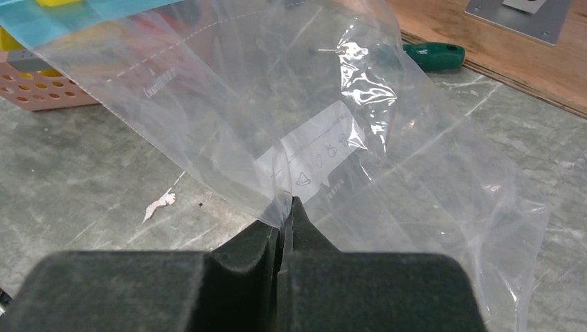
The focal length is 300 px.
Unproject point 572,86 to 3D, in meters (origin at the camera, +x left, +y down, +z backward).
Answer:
(-0.274, -0.079, -0.298)

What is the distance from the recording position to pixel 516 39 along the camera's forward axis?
1.056 ft

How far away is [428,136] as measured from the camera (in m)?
0.279

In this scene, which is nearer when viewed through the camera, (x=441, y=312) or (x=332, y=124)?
(x=441, y=312)

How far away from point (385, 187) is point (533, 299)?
0.141 m

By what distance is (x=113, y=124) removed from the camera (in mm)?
300

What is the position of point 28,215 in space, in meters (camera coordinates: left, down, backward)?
(0.240, 0.045, -0.264)

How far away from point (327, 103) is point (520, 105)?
198mm

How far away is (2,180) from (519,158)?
485mm

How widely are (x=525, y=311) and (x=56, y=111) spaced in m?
0.464

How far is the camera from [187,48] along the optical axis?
0.263 meters

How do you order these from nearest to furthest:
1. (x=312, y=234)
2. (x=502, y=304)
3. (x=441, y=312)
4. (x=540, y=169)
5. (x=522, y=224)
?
(x=441, y=312) < (x=312, y=234) < (x=502, y=304) < (x=522, y=224) < (x=540, y=169)

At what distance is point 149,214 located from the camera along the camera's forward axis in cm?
26.3

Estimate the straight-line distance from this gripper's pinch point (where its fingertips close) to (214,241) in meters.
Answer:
0.131

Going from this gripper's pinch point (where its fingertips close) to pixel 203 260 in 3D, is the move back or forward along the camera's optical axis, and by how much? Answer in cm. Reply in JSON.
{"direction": "back", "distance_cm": 11.6}

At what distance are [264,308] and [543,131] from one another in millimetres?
346

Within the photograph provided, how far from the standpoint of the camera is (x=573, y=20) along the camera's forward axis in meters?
0.332

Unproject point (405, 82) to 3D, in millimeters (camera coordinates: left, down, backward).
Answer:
(-105, -80, -293)

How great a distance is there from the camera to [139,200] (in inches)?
10.56

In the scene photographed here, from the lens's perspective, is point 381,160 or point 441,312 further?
point 381,160

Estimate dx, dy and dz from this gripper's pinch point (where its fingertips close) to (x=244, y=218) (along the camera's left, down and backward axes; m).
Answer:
(0.041, 0.028, -0.111)

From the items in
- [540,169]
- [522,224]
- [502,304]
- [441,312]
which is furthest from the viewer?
[540,169]

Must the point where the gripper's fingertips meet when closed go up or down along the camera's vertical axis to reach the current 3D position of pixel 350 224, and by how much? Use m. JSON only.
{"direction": "down", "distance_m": 0.031}

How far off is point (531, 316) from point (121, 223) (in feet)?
1.120

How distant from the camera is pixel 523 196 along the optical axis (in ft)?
0.870

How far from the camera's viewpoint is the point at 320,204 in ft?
0.832
